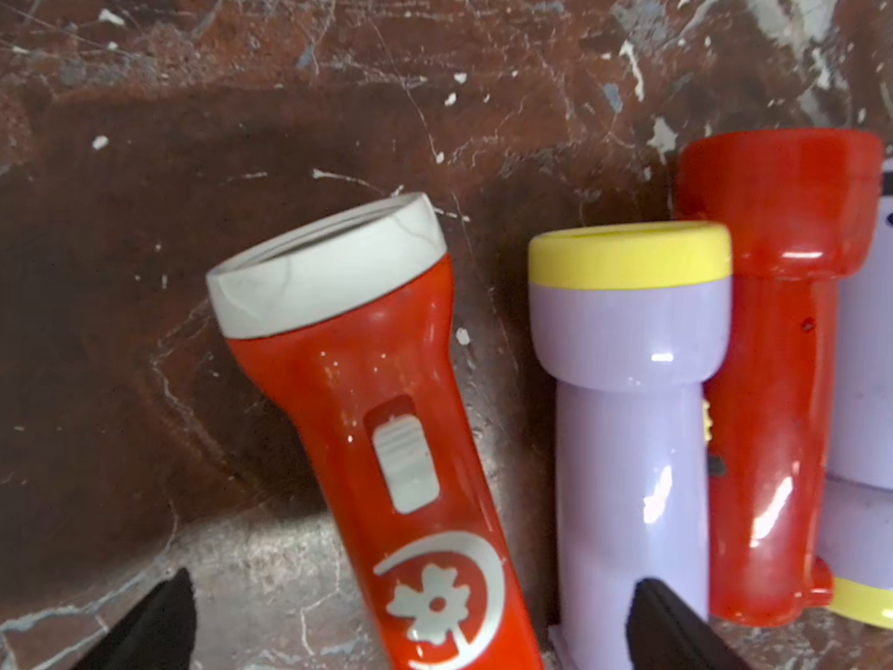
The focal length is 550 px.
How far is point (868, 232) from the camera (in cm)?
13.3
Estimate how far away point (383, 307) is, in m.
0.096
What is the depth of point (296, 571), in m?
0.141
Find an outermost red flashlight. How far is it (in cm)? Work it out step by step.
Position in the image: (794, 187)
Edges: (747, 624), (782, 130)
Size in pixels = sqrt((782 - 747)**2 + (624 - 130)**2) = 495 px
Physical size ~ 11.9 cm
Depth = focal length * physical size / size in pixels = 550 * 11.9 / 495 = 13.2 cm
